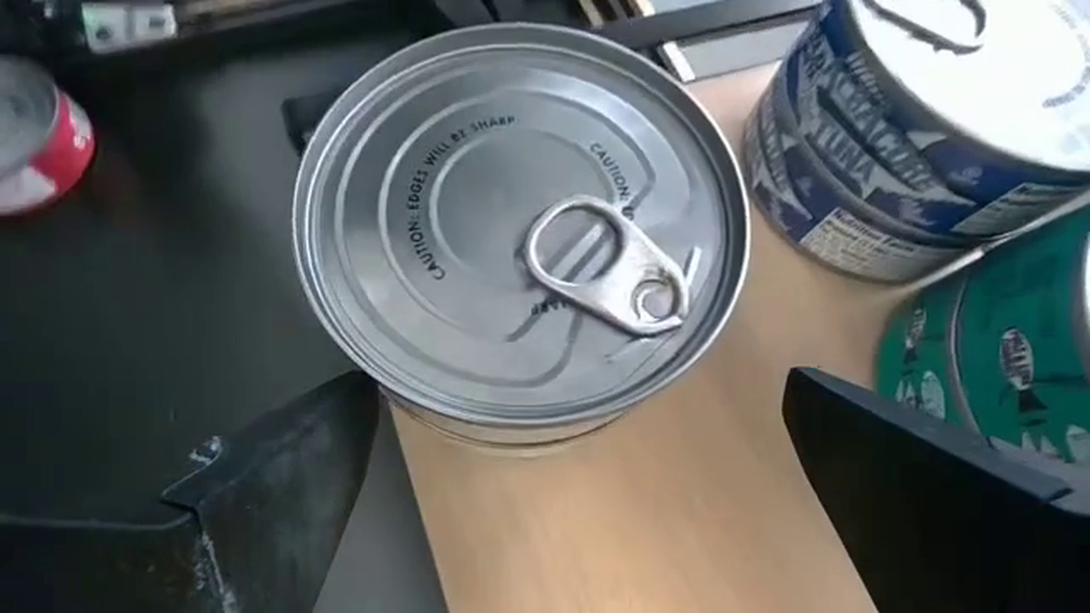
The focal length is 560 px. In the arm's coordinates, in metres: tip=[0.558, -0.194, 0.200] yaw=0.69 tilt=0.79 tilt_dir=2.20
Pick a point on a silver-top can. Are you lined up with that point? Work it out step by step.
Silver-top can: at (518, 239)
Spot straight below the gripper: (596, 399)
Gap right in the image ≈ -0.016 m
Gap up in the image ≈ 0.025 m
Image right, in the arm's axes = (cos(yaw), sin(yaw)) = (cos(0.69), sin(0.69)) = (0.771, 0.637)
Image up, in the arm's axes = (-sin(yaw), cos(yaw)) = (-0.637, 0.771)
Move = gap right × image right + gap up × image up = -0.016 × (0.771, 0.637) + 0.025 × (-0.637, 0.771) = (-0.028, 0.009) m
Goal = tip + move = (0.558, -0.194) + (-0.028, 0.009) = (0.530, -0.185) m
Length of the move = √((-0.028)² + 0.009²) = 0.029 m
Lined up (within 0.02 m)? 0.029 ≥ 0.02, so no
